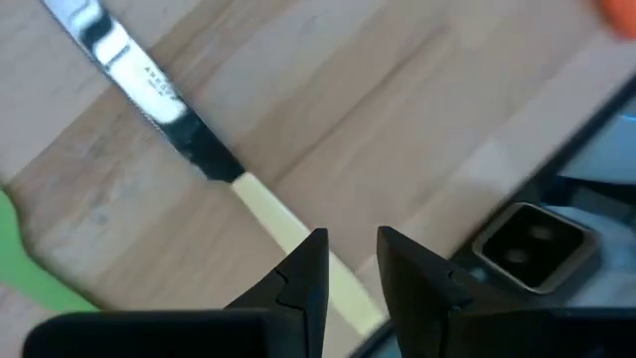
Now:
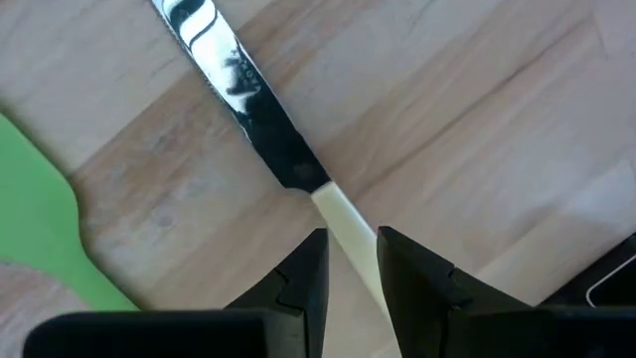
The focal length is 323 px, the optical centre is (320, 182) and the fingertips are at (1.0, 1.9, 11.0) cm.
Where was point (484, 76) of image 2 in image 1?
[371, 72]
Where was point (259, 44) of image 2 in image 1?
[170, 61]
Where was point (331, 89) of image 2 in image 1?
[238, 96]
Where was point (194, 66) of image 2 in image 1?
[113, 83]
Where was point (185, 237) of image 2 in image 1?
[122, 232]
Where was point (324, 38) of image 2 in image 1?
[227, 52]
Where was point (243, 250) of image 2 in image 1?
[178, 238]
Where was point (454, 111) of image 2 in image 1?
[349, 103]
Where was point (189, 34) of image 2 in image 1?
[107, 57]
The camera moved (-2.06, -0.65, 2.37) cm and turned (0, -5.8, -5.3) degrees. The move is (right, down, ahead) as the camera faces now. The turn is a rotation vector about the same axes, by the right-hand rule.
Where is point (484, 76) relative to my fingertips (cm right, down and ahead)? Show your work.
Same point in image 1: (371, 72)
Lens distortion: small
Corrected for the turn = (371, 72) rotated by (0, 5.8, 5.3) degrees = (415, 76)
Disparity in x = 415 - 484 = -69 px
Pixels from centre = 415 - 320 = 95 px
Depth = (focal length * move right - pixels from centre * move ahead) / disparity = (323 * (-2.06) - 95 * 2.37) / (-69) = (-665.38 - 225.15) / (-69) = -890.53 / (-69) = 12.9 cm
Right of the camera = (x - centre x) * depth / focal length = (484 - 320) * 12.9 / 323 = 6.5 cm
Down from the camera = (y - centre y) * depth / focal length = (76 - 182) * 12.9 / 323 = -4.2 cm
Offset = (right, down, depth) - fingertips = (6.5, -4.2, 12.9) - (1.0, 1.9, 11.0) = (5.5, -6.1, 1.9) cm
Between the fingers? no
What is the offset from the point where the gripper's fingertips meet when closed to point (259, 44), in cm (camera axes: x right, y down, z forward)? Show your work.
Same point in image 1: (170, 61)
Lens distortion: small
Corrected for the turn = (170, 61) rotated by (0, 5.8, 5.3) degrees = (219, 54)
Disparity in x = 219 - 259 = -40 px
Pixels from centre = 219 - 320 = -101 px
Depth = (focal length * move right - pixels from centre * move ahead) / disparity = (323 * (-2.06) - (-101) * 2.37) / (-40) = (-665.38 - (-239.37)) / (-40) = -426.01 / (-40) = 10.7 cm
Right of the camera = (x - centre x) * depth / focal length = (259 - 320) * 10.7 / 323 = -2.0 cm
Down from the camera = (y - centre y) * depth / focal length = (44 - 182) * 10.7 / 323 = -4.6 cm
Offset = (right, down, depth) - fingertips = (-2.0, -4.6, 10.7) - (1.0, 1.9, 11.0) = (-3.0, -6.5, -0.3) cm
Between the fingers? no
